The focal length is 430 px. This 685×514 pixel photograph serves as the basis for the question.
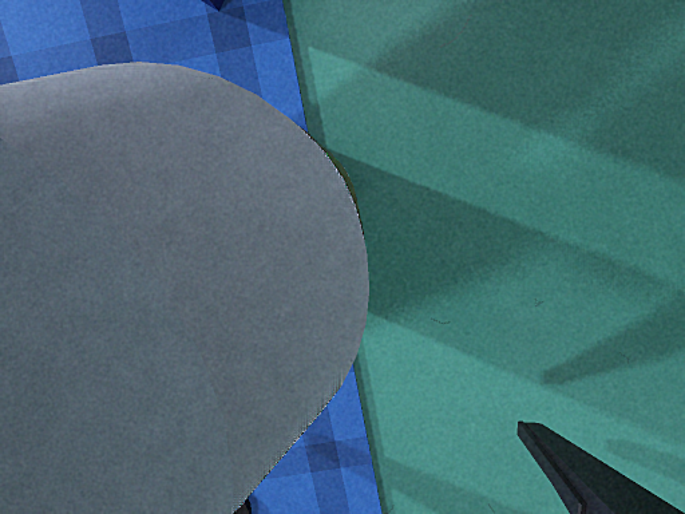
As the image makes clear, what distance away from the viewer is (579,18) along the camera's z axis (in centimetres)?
12.4

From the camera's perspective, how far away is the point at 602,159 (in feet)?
0.430

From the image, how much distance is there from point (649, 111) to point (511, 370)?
0.296 feet

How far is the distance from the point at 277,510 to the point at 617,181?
15.9 centimetres

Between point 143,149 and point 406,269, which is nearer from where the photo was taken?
point 143,149

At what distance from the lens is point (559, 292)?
0.458ft

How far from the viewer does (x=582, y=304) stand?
0.460 feet

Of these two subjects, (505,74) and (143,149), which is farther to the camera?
(505,74)

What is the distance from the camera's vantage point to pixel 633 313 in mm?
141

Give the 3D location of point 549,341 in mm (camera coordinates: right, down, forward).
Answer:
(69, 28, 143)

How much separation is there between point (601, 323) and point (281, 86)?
12.7 centimetres

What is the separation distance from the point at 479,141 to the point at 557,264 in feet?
0.154

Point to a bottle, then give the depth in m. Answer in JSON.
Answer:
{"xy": [221, 261], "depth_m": 0.022}

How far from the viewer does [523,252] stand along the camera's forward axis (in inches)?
5.40

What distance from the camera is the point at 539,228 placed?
13.6 centimetres

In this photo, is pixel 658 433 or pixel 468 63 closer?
pixel 468 63

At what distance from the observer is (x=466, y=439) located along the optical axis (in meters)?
0.151

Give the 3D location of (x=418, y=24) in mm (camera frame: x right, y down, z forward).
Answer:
(22, -67, 125)
